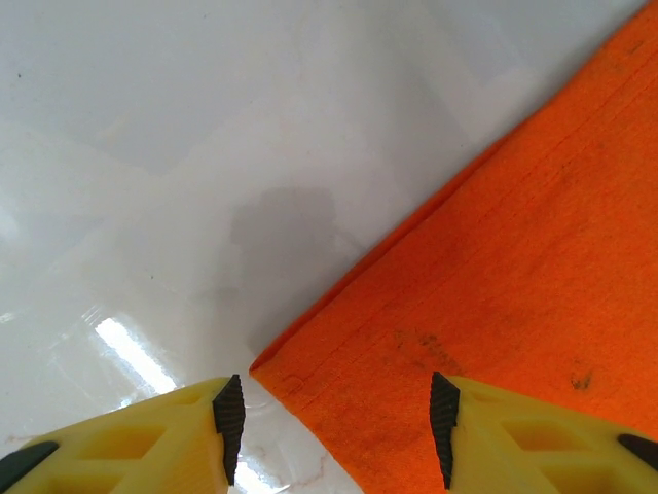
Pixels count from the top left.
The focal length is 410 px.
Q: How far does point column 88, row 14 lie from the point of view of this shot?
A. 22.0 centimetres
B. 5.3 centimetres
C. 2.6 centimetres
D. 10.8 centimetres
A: D.
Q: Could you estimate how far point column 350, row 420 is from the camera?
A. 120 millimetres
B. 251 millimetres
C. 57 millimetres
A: A.
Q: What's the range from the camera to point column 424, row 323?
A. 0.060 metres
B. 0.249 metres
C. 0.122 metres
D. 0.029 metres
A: C.
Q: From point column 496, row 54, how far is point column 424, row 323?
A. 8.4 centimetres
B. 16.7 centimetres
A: A.
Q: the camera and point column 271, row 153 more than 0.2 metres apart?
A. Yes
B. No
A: B.
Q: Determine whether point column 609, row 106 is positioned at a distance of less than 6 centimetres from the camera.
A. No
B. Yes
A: A.
